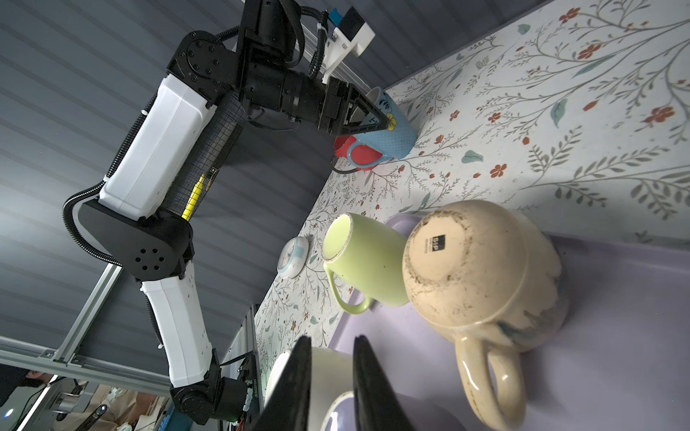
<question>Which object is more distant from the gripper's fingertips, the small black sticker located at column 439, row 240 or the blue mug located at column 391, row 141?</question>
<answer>blue mug</answer>
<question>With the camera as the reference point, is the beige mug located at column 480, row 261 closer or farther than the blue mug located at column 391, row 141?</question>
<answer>closer</answer>
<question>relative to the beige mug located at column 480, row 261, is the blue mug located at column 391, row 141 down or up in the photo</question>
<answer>up</answer>
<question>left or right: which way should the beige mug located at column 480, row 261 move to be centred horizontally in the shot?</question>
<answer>left</answer>
